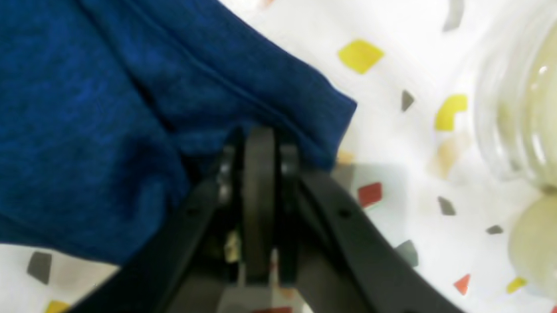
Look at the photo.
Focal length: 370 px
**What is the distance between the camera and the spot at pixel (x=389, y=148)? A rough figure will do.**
12 centimeters.

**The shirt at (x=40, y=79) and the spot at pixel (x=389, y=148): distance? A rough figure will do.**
11 centimeters.

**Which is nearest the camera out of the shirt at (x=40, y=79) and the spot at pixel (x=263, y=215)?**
The spot at pixel (x=263, y=215).

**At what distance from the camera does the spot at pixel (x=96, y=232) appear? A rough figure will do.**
11 centimeters.

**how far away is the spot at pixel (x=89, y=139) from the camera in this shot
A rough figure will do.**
12 centimeters.

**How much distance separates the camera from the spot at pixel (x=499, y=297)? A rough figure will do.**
13 centimeters.

